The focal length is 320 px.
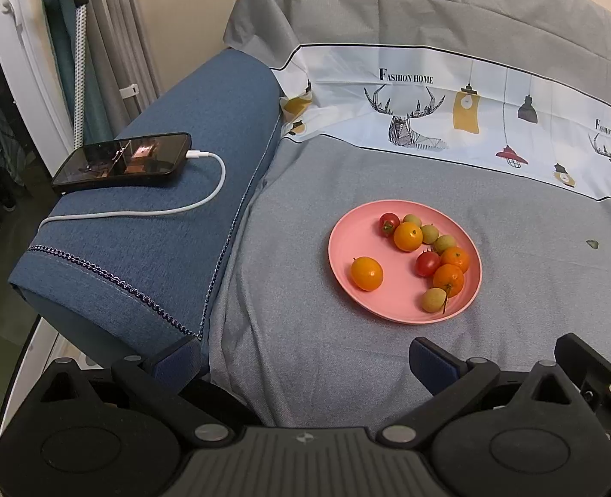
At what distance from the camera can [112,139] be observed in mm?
723

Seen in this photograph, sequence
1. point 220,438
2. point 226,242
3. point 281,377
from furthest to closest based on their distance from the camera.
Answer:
point 226,242 → point 281,377 → point 220,438

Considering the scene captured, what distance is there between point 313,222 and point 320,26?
1.474 feet

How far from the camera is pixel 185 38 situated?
0.79 meters

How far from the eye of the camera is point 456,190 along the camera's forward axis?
1.639 ft

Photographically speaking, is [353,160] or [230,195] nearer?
[230,195]

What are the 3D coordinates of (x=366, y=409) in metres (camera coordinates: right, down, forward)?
(0.060, 0.159, 0.285)

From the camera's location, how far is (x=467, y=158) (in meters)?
0.56

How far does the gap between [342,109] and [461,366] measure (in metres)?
0.67

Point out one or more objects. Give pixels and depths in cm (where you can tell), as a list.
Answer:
- pink plate (350,237): 42.1 cm
- white charging cable (179,210)
- phone (123,158): 29.3 cm
- small green leaf scrap (592,244)

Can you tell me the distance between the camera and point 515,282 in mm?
369

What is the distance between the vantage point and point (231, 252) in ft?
1.30

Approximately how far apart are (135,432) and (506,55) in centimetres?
83.5

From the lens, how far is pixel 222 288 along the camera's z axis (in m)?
0.35

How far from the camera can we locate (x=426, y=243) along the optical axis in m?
0.41

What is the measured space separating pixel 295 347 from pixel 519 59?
767mm

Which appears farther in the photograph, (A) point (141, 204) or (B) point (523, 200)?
(B) point (523, 200)

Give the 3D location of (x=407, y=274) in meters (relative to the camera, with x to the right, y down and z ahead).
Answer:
(0.128, 0.032, 0.385)
